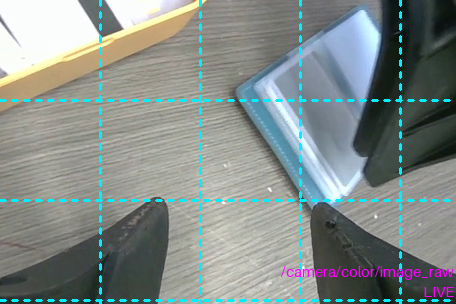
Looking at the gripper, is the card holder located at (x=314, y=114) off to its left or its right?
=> right
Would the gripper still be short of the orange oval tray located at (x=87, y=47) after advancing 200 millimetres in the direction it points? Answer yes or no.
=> no
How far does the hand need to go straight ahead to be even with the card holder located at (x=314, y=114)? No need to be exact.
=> 112 millimetres
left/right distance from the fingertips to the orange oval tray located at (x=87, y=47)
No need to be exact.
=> left 66 millimetres
